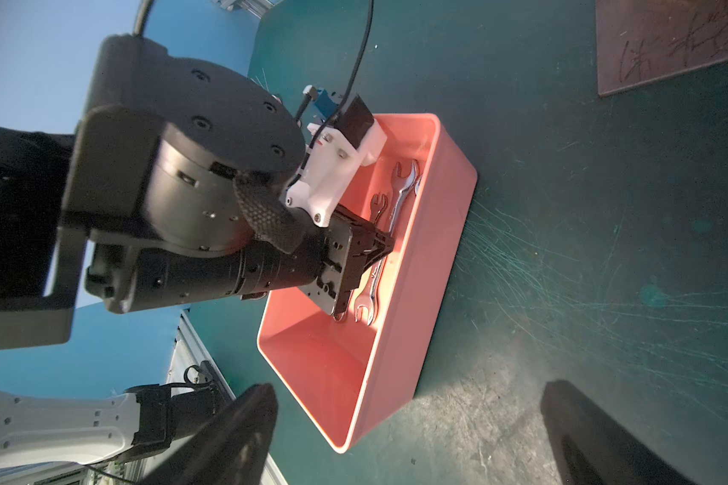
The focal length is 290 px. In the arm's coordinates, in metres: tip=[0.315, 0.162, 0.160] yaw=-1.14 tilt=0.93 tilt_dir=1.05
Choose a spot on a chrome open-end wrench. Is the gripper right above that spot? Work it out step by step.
Chrome open-end wrench: pixel (400, 182)
Going straight down, the gripper lands at: (527, 363)
Gap right in the picture ≈ -0.111 m
Gap up in the picture ≈ 0.165 m
Picture right, in the arm's axes = (cos(yaw), sin(yaw)) = (cos(-1.14), sin(-1.14)) = (0.418, -0.909)
Picture up, in the arm's axes = (-sin(yaw), cos(yaw)) = (0.909, 0.418)
Move = gap right · picture right + gap up · picture up = -0.111 · (0.418, -0.909) + 0.165 · (0.909, 0.418) = (0.104, 0.170) m
New position = tip + move = (0.315, 0.162) + (0.104, 0.170) = (0.419, 0.332) m
Length of the move = √(0.104² + 0.170²) = 0.199 m
Lined up (within 0.02 m)? 0.199 ≥ 0.02, so no
